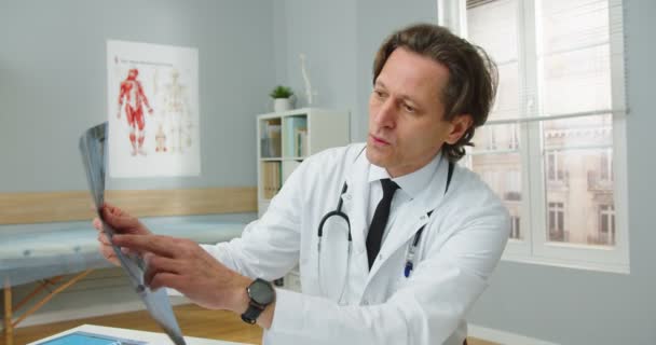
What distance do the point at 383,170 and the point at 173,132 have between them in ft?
11.1

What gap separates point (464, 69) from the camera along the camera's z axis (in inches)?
53.2

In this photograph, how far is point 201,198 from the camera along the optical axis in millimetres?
4660

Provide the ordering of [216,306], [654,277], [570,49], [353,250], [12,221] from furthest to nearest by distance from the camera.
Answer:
[12,221] → [570,49] → [654,277] → [353,250] → [216,306]

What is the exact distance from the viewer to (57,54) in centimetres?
405

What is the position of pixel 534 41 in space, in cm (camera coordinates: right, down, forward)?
(122, -77, 337)

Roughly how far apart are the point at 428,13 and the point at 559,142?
3.97 ft

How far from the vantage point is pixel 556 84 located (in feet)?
10.8

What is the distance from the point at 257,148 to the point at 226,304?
408 centimetres

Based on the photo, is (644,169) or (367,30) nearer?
(644,169)

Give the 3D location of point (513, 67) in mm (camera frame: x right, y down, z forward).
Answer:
(1139, -647, 3516)

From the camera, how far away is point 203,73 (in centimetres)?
469

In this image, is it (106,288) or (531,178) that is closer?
(531,178)

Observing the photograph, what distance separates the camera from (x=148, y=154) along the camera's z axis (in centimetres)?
442

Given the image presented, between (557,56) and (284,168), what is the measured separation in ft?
7.16

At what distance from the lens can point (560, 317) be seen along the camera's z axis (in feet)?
10.2

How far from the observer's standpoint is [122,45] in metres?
4.30

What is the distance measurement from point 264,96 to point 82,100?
152 cm

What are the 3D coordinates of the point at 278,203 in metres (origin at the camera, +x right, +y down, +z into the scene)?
(-0.13, 0.08, 1.55)

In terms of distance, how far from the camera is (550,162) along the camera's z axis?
10.9 feet

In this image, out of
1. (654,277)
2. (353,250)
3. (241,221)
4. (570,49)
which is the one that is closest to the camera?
(353,250)

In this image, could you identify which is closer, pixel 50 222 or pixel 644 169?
pixel 644 169

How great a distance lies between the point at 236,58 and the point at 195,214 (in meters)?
1.36
